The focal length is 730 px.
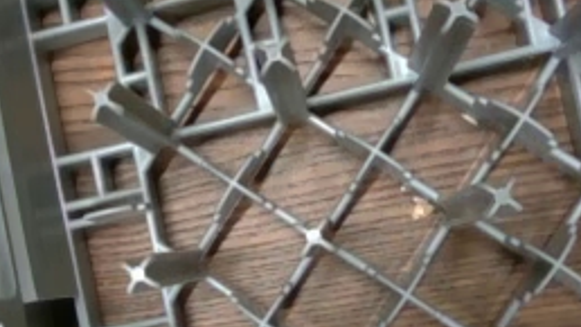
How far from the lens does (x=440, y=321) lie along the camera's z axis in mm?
273

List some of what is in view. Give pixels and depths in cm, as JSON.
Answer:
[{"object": "rack", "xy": [1, 177], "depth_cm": 24.7}]

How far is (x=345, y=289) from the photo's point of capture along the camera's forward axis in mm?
290

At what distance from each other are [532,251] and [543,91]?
0.064 m

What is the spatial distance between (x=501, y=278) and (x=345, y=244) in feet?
0.199

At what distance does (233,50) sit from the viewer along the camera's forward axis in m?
0.299

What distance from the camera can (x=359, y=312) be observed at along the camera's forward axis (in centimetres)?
28.8

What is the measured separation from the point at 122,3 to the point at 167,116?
4.8 cm

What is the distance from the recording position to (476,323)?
285 millimetres

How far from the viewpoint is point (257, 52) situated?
0.294 metres

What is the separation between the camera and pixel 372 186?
0.294 metres

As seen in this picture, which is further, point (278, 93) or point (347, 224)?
point (347, 224)

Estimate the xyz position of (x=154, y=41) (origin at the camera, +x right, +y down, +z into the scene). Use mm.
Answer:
(-57, -50, 305)

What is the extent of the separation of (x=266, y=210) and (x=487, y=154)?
8.8cm

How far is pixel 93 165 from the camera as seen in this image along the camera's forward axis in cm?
29.0

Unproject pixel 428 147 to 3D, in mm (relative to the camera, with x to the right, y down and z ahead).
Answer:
(54, -5, 294)

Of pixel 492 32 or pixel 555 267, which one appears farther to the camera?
pixel 492 32
